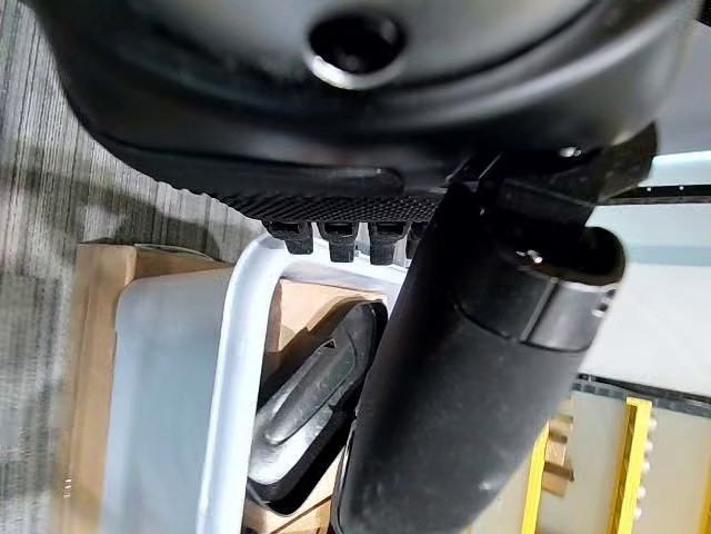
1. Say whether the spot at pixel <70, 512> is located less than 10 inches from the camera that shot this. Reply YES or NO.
NO
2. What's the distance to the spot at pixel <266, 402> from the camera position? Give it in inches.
13.8 inches
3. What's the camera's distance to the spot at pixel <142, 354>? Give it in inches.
15.6 inches
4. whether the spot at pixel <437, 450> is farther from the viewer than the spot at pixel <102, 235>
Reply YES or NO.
NO
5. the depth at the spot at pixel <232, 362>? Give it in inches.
10.7 inches
